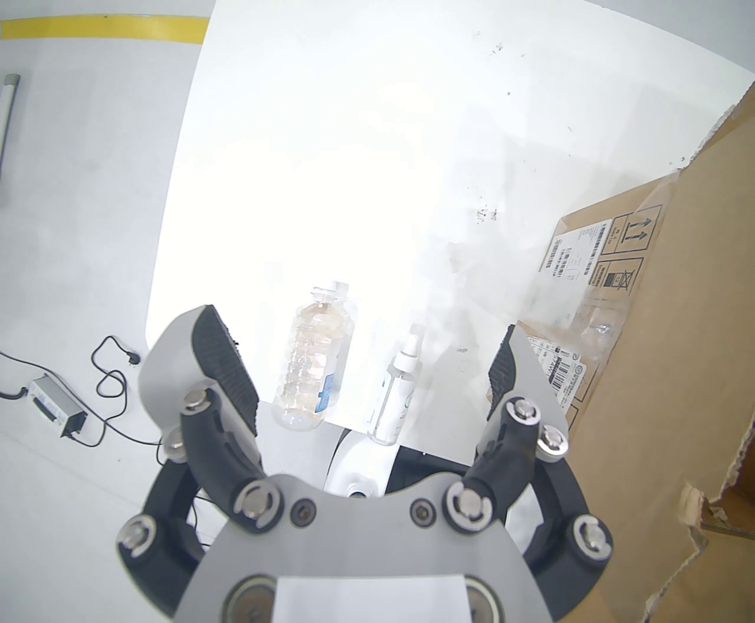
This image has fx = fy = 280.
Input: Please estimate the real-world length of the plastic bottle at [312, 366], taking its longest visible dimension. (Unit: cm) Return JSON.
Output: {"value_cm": 18.1}
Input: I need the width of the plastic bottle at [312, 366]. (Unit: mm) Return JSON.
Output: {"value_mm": 68}
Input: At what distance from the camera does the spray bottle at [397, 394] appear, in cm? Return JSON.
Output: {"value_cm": 33.3}
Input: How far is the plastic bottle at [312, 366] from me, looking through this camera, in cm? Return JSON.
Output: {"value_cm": 37.9}
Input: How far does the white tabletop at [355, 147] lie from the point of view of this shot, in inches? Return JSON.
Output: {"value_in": 13.2}
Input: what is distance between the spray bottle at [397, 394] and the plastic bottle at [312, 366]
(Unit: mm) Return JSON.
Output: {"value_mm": 121}
